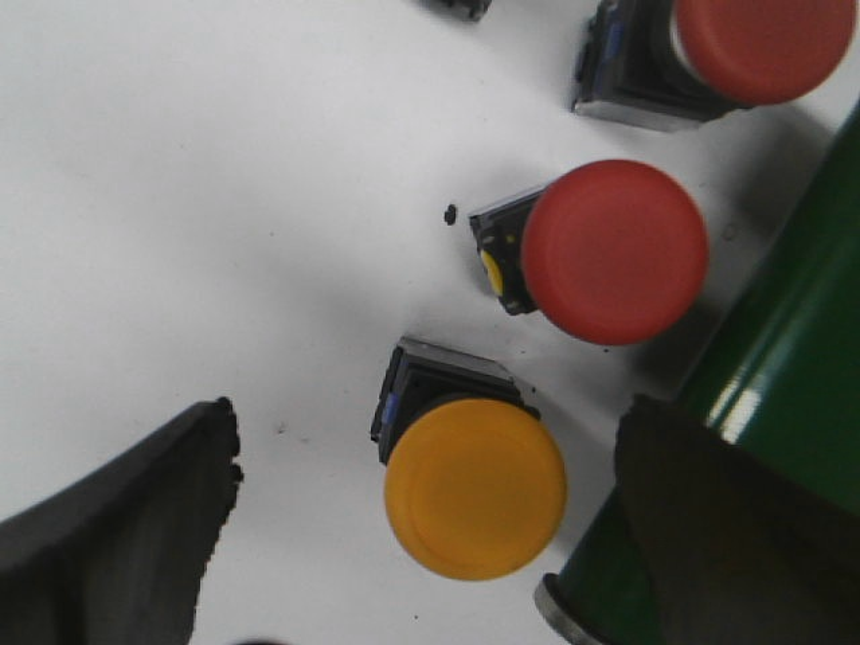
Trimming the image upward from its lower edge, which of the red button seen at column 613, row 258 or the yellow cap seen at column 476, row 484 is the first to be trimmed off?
the yellow cap
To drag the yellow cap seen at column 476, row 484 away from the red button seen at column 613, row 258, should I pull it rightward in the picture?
no
